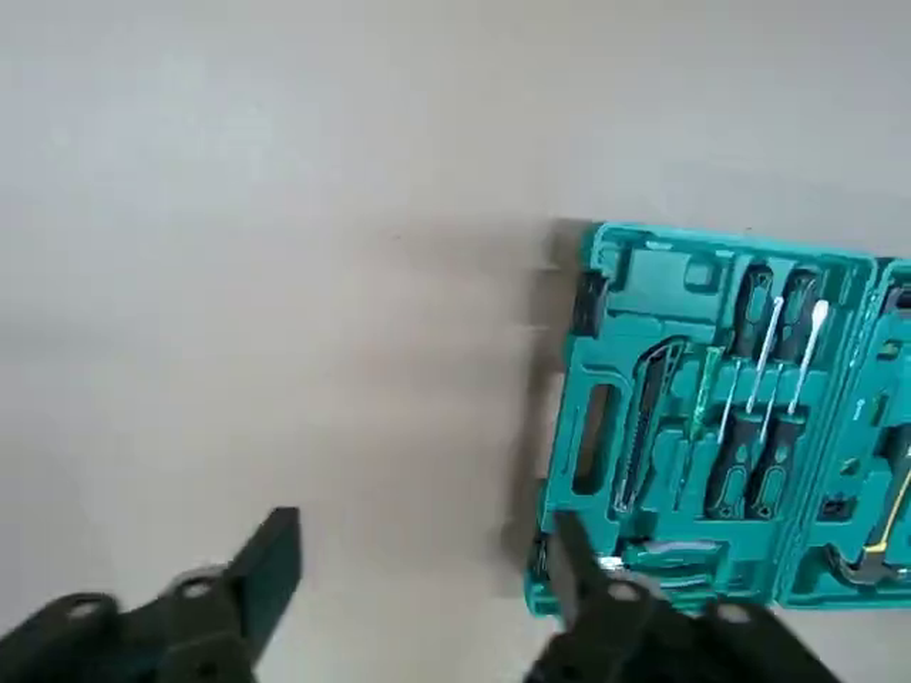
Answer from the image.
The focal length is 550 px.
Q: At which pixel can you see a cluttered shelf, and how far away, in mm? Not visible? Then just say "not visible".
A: not visible
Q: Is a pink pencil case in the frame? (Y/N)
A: N
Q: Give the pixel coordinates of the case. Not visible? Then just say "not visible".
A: column 726, row 413
